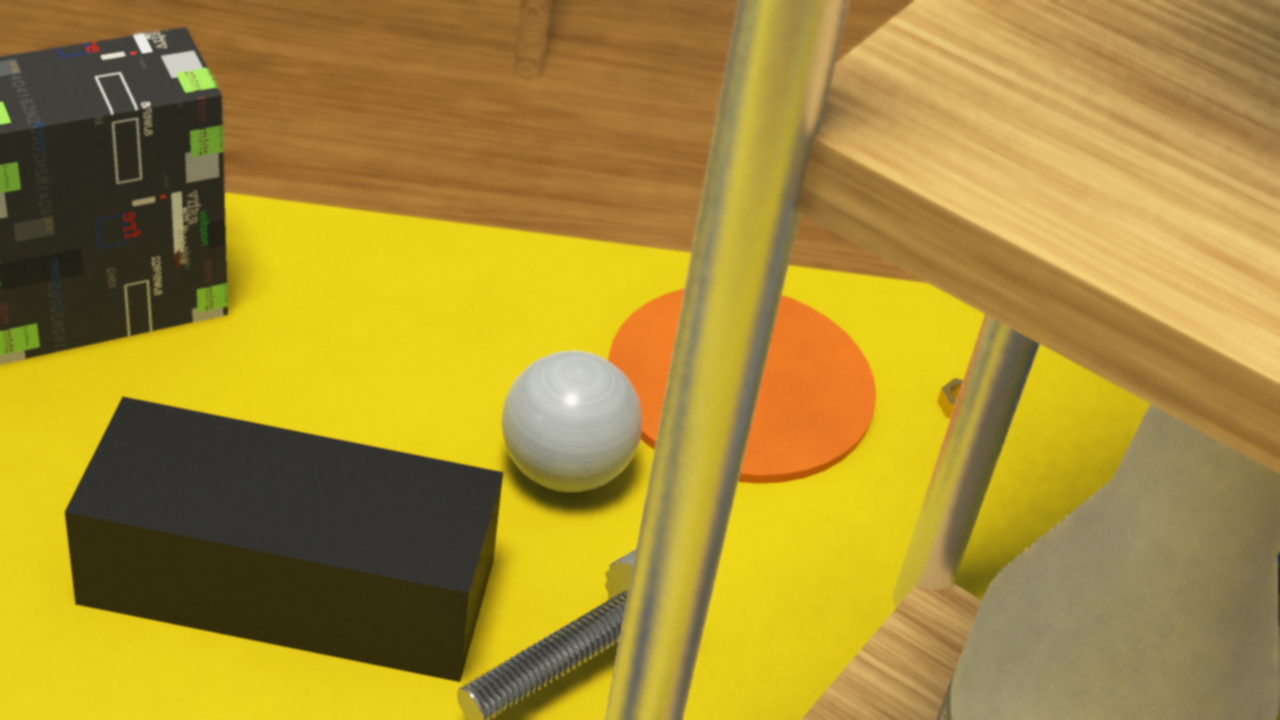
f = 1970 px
nearer of point (624,112) and point (229,610): Point (229,610).
camera depth of point (1154,288): 11 inches.
camera depth of the block @ (284,538): 21 inches.
